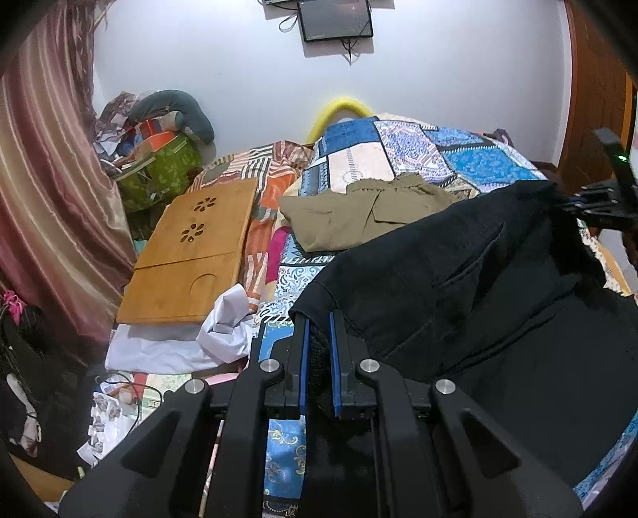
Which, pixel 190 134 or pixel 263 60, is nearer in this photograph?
pixel 263 60

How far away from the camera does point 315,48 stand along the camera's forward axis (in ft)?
3.468

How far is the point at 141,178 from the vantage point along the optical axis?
3.612ft

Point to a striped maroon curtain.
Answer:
(48,179)

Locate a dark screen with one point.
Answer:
[337, 20]

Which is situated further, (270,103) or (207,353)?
(270,103)

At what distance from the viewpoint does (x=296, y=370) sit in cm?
7.7

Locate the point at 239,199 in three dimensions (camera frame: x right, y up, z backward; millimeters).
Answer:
(-234, 168, -673)

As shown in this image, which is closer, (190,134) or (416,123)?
(416,123)

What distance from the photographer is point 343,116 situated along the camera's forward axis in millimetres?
1374

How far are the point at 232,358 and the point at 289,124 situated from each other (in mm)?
1470

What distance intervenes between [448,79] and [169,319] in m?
1.897

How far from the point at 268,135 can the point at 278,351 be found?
164.6cm

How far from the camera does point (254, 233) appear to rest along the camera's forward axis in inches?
24.13

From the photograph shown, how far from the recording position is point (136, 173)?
1.069m

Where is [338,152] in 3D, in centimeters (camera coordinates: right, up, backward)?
(5.5, 31.7, -69.3)

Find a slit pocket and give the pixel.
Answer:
[471, 267]

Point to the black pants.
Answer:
[458, 287]

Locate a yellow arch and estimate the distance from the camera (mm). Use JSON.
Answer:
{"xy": [341, 103], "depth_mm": 1306}

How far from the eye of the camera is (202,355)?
1.356ft

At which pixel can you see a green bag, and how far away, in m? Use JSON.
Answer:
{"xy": [167, 171], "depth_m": 1.129}

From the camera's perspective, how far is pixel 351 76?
1.196m

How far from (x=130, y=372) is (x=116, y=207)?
45.94 inches
